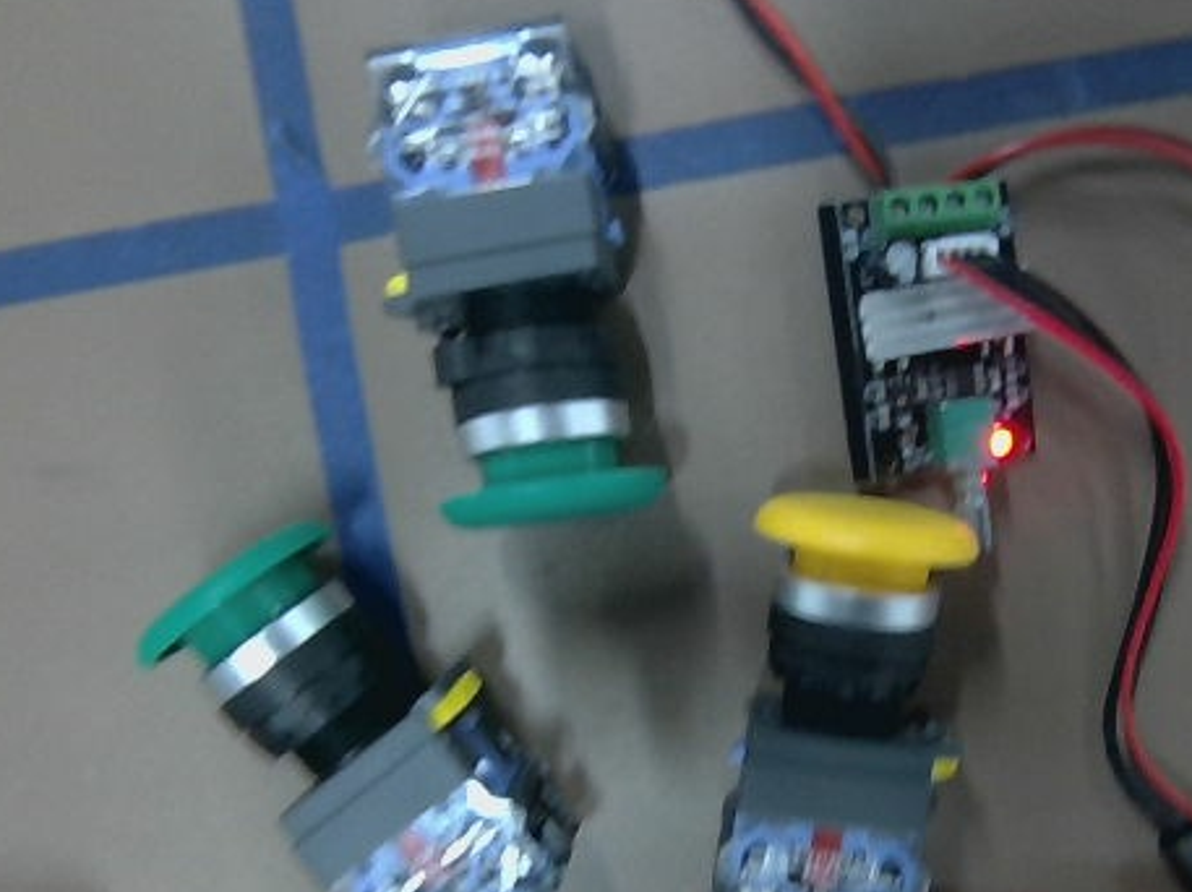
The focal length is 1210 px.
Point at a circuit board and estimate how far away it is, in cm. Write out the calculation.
Location: (924, 340)
Endpoints: (837, 344), (1021, 321)
Span in pixels = sqrt((1021 - 837)^2 + (344 - 321)^2) = 185 px
Physical span: about 3.3 cm
Depth = focal length * physical span / span in pixels = 1210 * 3.3 / 185 = 21.6 cm
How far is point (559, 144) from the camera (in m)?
0.193
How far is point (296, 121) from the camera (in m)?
0.221
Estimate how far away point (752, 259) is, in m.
0.223
